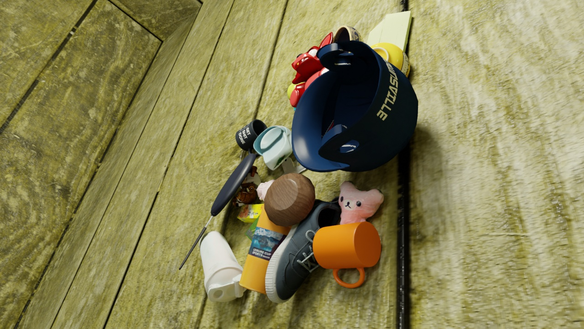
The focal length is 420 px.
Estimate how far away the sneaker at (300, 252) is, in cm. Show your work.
Edges: (338, 202), (268, 298)
Actual size across the line of sight ≈ 23.1 cm
Size in the image = √((338 - 268)² + (298 - 202)²) = 119 px
Depth = focal length · actual size / size in the image = 420 · 23.1 / 119 = 81.5 cm
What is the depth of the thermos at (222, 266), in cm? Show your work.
Edges: (216, 231), (226, 301)
Actual size across the line of sight ≈ 17.2 cm
Size in the image = √((226 - 216)² + (301 - 231)²) = 71 px
Depth = focal length · actual size / size in the image = 420 · 17.2 / 71 = 101.7 cm
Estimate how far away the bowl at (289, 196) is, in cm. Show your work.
Edges: (289, 173), (289, 226)
Actual size across the line of sight ≈ 10.7 cm
Size in the image = 226 - 173 = 53 px
Depth = focal length · actual size / size in the image = 420 · 10.7 / 53 = 84.8 cm
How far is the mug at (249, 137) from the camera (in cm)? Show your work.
Edges: (259, 119), (240, 147)
Actual size across the line of sight ≈ 10.2 cm
Size in the image = √((259 - 240)² + (147 - 119)²) = 34 px
Depth = focal length · actual size / size in the image = 420 · 10.2 / 34 = 126.0 cm
